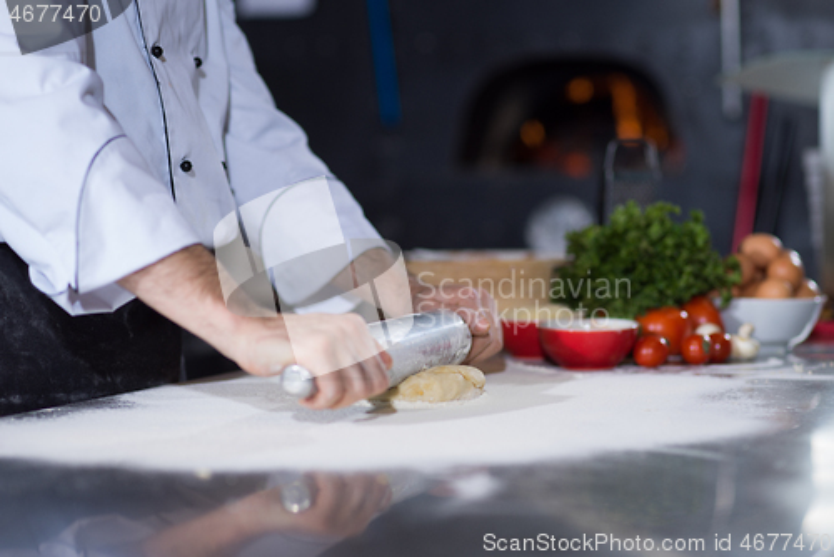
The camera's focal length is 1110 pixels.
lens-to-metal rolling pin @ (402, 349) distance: 127 cm
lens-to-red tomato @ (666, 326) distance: 161 cm
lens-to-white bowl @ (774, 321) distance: 164 cm
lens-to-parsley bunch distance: 163 cm
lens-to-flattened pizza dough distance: 127 cm
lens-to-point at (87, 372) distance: 134 cm
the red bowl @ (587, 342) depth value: 150 cm
